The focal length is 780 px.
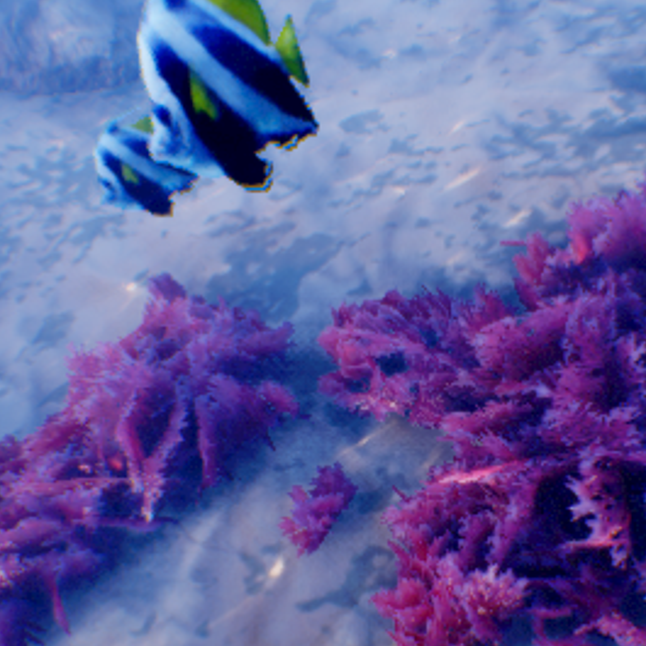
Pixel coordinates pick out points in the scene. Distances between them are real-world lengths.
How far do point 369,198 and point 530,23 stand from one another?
2.81 m

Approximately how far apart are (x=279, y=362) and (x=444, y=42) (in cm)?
437

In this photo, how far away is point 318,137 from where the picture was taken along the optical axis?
24.3 ft

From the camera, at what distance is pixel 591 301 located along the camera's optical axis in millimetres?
3315

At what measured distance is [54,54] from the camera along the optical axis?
9549mm

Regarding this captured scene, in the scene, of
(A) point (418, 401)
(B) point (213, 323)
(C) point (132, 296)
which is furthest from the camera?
(C) point (132, 296)

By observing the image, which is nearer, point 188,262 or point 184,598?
point 184,598

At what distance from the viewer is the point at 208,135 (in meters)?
2.20

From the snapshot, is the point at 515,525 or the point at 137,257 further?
the point at 137,257

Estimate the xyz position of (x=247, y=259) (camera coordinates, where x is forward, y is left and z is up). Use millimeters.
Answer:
(6250, 542, 448)

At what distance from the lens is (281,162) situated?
23.9ft

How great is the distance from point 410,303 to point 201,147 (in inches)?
101

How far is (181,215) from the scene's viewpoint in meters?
7.24

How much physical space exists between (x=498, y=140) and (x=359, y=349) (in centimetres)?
264

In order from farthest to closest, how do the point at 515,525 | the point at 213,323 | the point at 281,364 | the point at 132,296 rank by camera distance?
the point at 132,296 → the point at 281,364 → the point at 213,323 → the point at 515,525

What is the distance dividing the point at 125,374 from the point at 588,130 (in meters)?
3.72

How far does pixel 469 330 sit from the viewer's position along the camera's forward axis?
3880 mm

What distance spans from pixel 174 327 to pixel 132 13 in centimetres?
614

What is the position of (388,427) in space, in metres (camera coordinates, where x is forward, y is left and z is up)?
(4.29, -0.38, -0.60)

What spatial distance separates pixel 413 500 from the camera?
10.7 feet

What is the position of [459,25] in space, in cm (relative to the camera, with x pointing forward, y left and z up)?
(815, -142, 293)

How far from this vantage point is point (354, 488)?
3972mm
